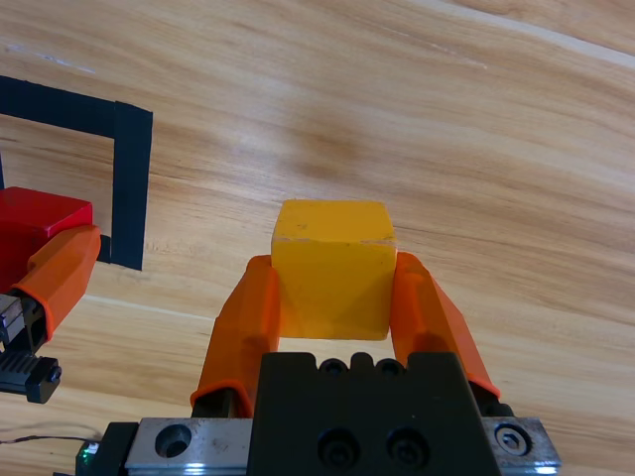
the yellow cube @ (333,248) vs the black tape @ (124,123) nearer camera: the yellow cube
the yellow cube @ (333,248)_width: 4 centimeters
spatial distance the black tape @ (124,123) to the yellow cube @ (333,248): 16 centimeters
